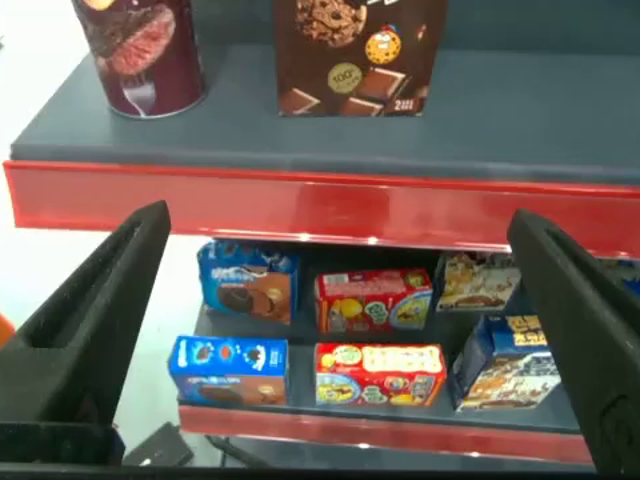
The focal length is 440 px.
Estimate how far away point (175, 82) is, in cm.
25.3
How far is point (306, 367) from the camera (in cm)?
54.9
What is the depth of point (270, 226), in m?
0.250
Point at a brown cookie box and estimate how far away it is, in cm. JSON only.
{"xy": [355, 44], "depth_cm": 22.8}
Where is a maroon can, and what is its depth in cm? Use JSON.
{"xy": [139, 31], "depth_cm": 22.6}
